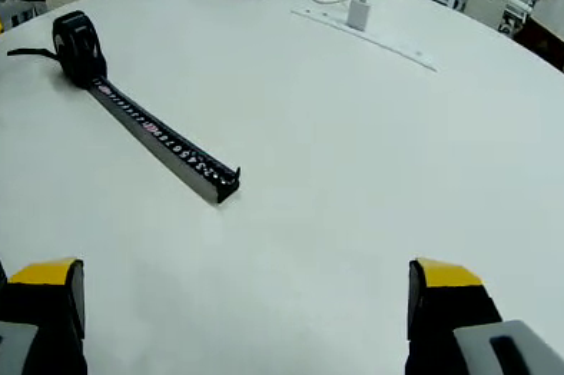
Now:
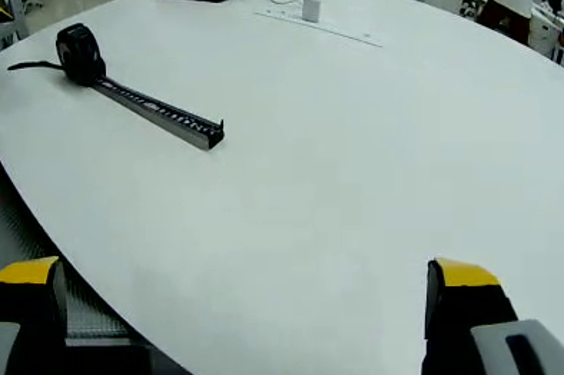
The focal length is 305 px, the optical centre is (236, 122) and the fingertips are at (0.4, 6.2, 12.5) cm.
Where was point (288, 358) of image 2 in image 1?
out of view
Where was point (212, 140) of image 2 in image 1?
[222, 193]
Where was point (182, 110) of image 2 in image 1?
[189, 142]
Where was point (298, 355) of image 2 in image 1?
out of view
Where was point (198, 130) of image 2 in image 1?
[205, 176]
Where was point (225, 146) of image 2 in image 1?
[238, 198]
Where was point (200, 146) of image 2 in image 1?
[207, 197]
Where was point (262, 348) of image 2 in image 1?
out of view
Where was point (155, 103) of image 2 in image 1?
[156, 125]
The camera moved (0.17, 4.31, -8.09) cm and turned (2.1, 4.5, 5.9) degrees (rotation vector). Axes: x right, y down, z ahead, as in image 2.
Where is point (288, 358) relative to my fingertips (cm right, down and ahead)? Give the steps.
In image 1: out of view, so can't triangulate
Estimated depth ≈ 15.4 cm
Right of the camera ≈ 3.4 cm
Down from the camera ≈ 15.5 cm
Offset = (right, down, depth) - fingertips = (3.4, 15.5, 15.4) - (0.4, 6.2, 12.5) = (3.0, 9.3, 2.9) cm
Between the fingers? no
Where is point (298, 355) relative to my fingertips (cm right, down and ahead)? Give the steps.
In image 1: out of view, so can't triangulate
Estimated depth ≈ 15.5 cm
Right of the camera ≈ 4.1 cm
Down from the camera ≈ 15.4 cm
Offset = (right, down, depth) - fingertips = (4.1, 15.4, 15.5) - (0.4, 6.2, 12.5) = (3.7, 9.2, 3.0) cm
Between the fingers? no
